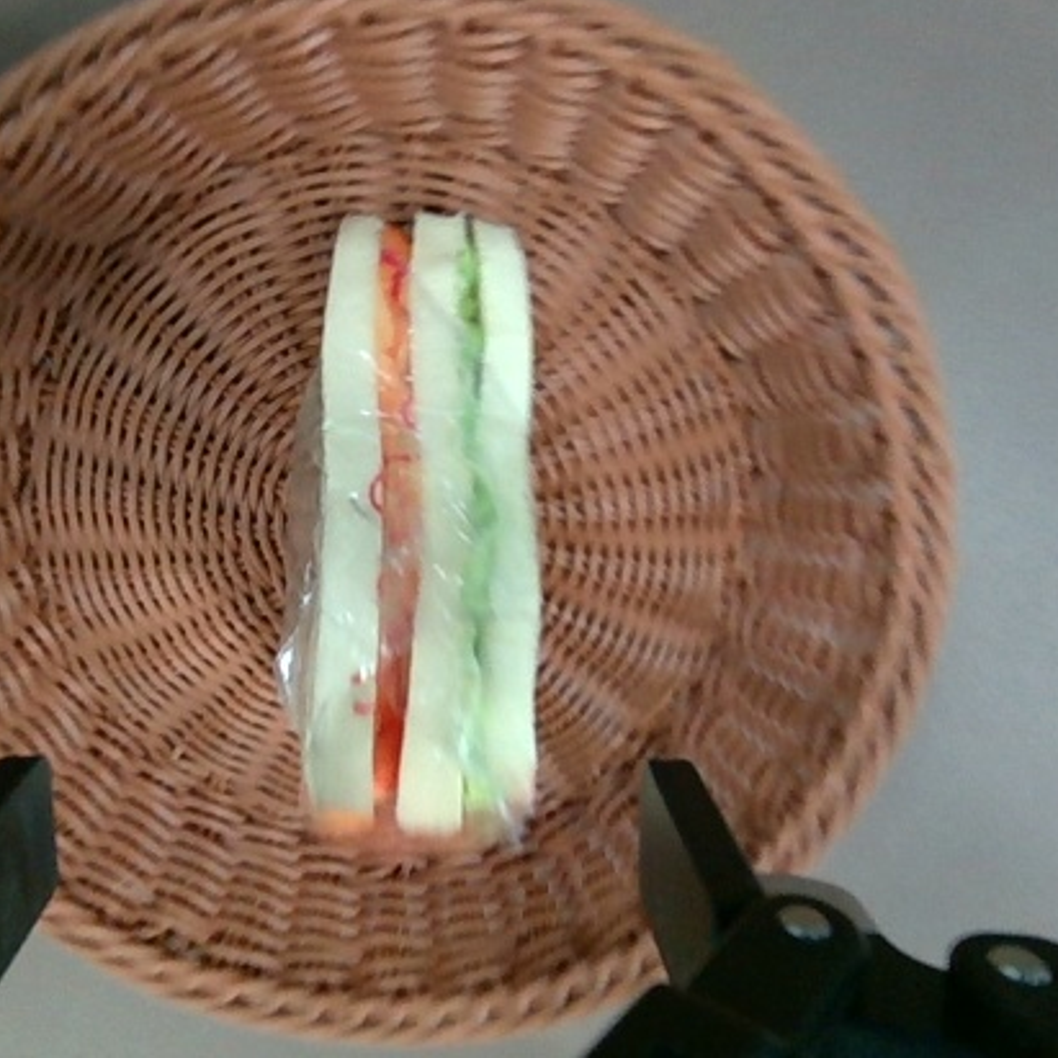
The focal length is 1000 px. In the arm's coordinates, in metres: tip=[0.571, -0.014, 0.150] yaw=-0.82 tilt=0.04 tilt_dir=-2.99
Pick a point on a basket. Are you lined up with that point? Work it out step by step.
Basket: pixel (65, 467)
Where the gripper would land: (381, 624)
Gap right in the image ~ -0.098 m
Gap up in the image ~ 0.021 m
Image right, in the arm's axes = (cos(yaw), sin(yaw)) = (cos(-0.82), sin(-0.82)) = (0.682, -0.731)
Image up, in the arm's axes = (-sin(yaw), cos(yaw)) = (0.731, 0.682)
Move = gap right * image right + gap up * image up = -0.098 * (0.682, -0.731) + 0.021 * (0.731, 0.682) = (-0.051, 0.086) m
New position = tip + move = (0.571, -0.014) + (-0.051, 0.086) = (0.520, 0.072) m
Length of the move = sqrt((-0.051)**2 + 0.086**2) = 0.100 m
Lined up (within 0.02 m)? 0.100 >= 0.02, so no
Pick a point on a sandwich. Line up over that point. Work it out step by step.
Sandwich: pixel (415, 570)
Where the gripper would land: (381, 624)
Gap right in the image ~ 0.008 m
Gap up in the image ~ 0.012 m
Image right, in the arm's axes = (cos(yaw), sin(yaw)) = (cos(-0.82), sin(-0.82)) = (0.682, -0.731)
Image up, in the arm's axes = (-sin(yaw), cos(yaw)) = (0.731, 0.682)
Move = gap right * image right + gap up * image up = 0.008 * (0.682, -0.731) + 0.012 * (0.731, 0.682) = (0.014, 0.002) m
New position = tip + move = (0.571, -0.014) + (0.014, 0.002) = (0.585, -0.012) m
Length of the move = sqrt(0.014**2 + 0.002**2) = 0.014 m
Lined up before the move (within 0.02 m)? 0.014 < 0.02, so yes
